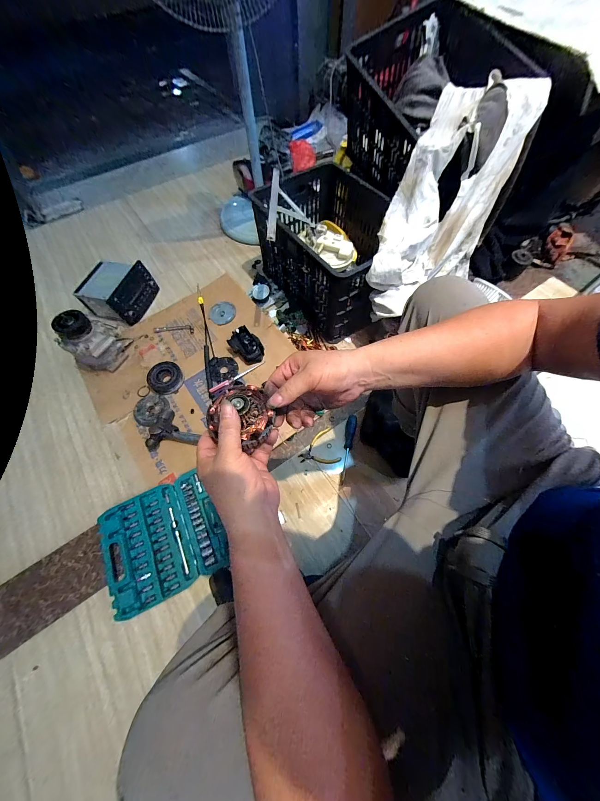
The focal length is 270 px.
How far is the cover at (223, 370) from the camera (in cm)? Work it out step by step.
Edge pixels: (214, 357), (214, 385)
Real size across the line of sight ≈ 9.4 cm
Size in pixels = 385 − 357 = 28 px
Distance from the camera = focal length × real size ÷ size in pixels = 270 × 9.4 ÷ 28 = 90.6 cm
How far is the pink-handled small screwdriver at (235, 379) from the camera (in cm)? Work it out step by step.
Edge pixels: (208, 392), (262, 363)
Real size across the line of sight ≈ 19.6 cm
Size in pixels = √((262 − 208)² + (392 − 363)²) = 61 px
Distance from the camera = focal length × real size ÷ size in pixels = 270 × 19.6 ÷ 61 = 86.8 cm
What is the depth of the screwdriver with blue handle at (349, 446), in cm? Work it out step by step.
Edge pixels: (353, 414), (341, 486)
Real size across the line of sight ≈ 20.6 cm
Size in pixels = √((353 − 341)² + (486 − 414)²) = 73 px
Distance from the camera = focal length × real size ÷ size in pixels = 270 × 20.6 ÷ 73 = 76.2 cm
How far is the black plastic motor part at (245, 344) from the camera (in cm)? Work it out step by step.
Edge pixels: (232, 332), (262, 361)
Real size across the line of sight ≈ 13.8 cm
Size in pixels = √((262 − 232)² + (361 − 332)²) = 42 px
Distance from the camera = focal length × real size ÷ size in pixels = 270 × 13.8 ÷ 42 = 88.7 cm
